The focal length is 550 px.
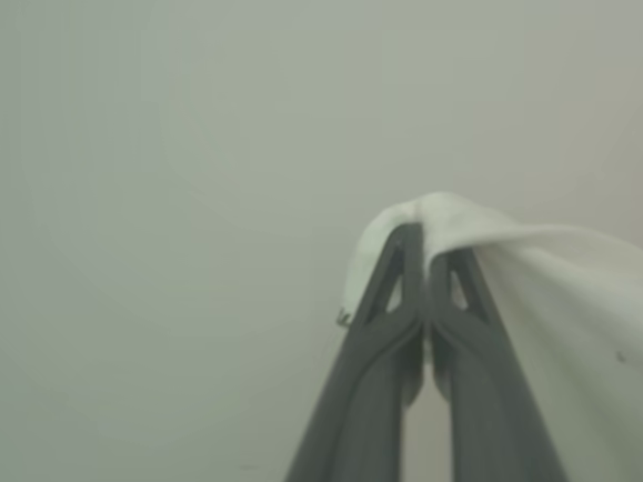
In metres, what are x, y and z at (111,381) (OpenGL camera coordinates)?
(-0.134, -0.091, -0.400)

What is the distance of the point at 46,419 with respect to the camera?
0.412m

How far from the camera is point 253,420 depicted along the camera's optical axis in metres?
0.408

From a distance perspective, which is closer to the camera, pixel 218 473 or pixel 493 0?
pixel 493 0

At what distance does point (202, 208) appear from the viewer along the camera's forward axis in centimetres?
38.9

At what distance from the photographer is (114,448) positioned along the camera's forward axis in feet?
1.370

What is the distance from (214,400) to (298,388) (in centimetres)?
6.1

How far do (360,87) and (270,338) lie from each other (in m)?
0.184

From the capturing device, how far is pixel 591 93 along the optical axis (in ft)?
1.159

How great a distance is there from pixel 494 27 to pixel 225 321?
0.897 feet

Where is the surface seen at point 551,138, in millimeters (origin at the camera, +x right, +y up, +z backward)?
(165, 74, -367)

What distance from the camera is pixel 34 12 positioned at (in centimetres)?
37.1

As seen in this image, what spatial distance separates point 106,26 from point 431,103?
21.2 centimetres

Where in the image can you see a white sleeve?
(630, 350)

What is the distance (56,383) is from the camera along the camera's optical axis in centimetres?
40.1

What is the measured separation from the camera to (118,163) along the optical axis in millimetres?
384
